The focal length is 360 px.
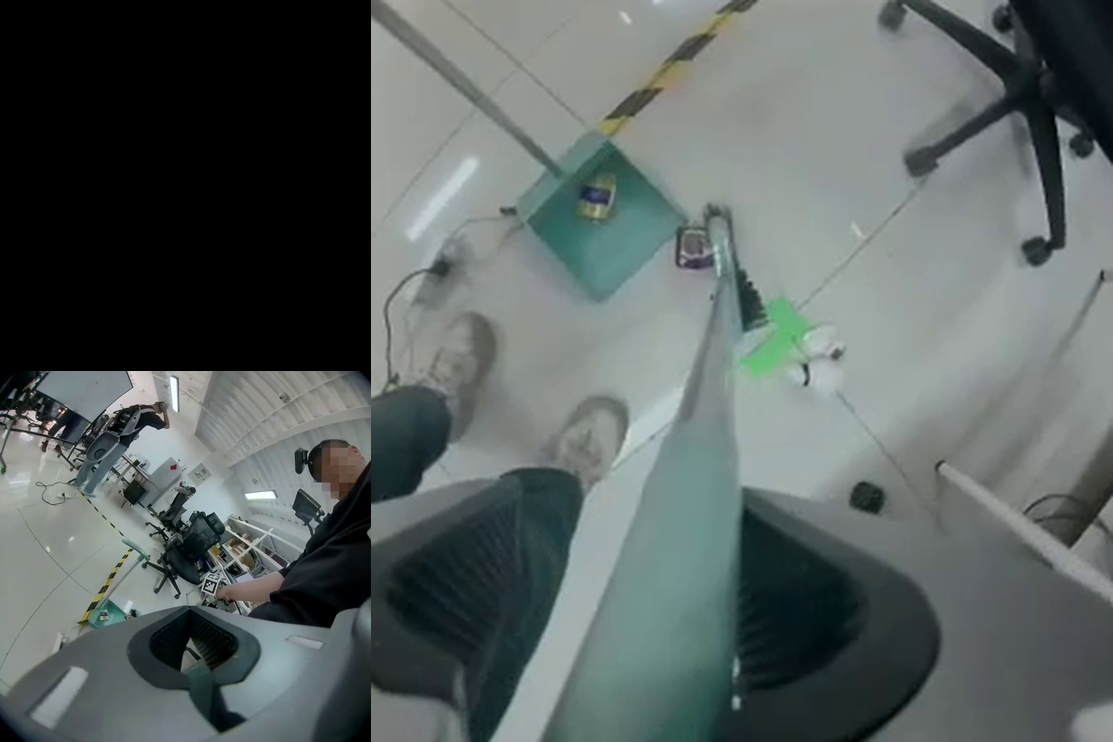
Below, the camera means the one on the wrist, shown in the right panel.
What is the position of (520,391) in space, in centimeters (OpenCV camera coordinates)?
(-46.2, 5.7, 68.2)

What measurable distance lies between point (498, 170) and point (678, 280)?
1.512ft

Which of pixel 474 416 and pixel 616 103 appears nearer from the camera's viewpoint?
pixel 616 103

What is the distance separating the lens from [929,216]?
2.452ft

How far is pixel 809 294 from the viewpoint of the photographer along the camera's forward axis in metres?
0.735

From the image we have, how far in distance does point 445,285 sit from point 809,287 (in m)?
0.785

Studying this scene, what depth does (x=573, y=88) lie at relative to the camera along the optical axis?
1.854ft

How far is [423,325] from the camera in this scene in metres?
0.613

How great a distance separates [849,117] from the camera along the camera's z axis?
67.8cm

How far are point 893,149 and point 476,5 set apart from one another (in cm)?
105.7

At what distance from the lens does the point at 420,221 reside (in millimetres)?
560

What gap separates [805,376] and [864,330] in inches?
6.22

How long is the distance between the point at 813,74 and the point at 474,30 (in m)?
0.814

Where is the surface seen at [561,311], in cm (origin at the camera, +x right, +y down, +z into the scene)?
(-35.7, -11.5, 66.2)

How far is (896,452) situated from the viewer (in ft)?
2.754

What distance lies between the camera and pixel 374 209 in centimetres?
52.5

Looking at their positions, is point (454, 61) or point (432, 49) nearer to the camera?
point (432, 49)

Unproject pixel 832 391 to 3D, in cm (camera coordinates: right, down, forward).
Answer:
(17.6, 4.1, 74.1)

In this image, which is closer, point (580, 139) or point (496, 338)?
point (580, 139)

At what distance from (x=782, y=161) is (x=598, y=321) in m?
0.492

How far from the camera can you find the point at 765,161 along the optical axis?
26.31 inches
